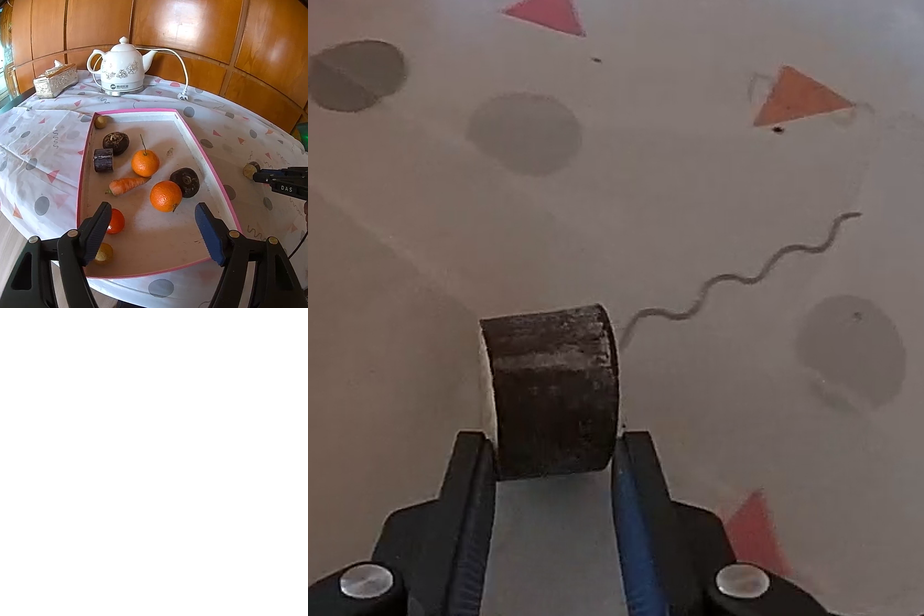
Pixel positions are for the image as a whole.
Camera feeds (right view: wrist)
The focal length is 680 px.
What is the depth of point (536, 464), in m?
0.124
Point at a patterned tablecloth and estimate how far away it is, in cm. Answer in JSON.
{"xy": [788, 185], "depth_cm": 18.0}
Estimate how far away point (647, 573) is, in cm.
8.4
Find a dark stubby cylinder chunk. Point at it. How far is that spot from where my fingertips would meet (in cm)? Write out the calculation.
Where the fingertips would meet: pixel (556, 458), depth ≈ 12.9 cm
Dark stubby cylinder chunk: pixel (551, 389), depth ≈ 12.1 cm
Ahead = object depth − fingertip depth = 12.1 − 12.9 = -0.8 cm
Right of the fingertips ≈ -0.1 cm
Down from the fingertips ≈ -1.5 cm
Total distance = √(ahead² + right² + down²) = √((-0.8)² + (-0.1)² + (-1.5)²) = 1.7 cm
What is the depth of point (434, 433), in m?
0.144
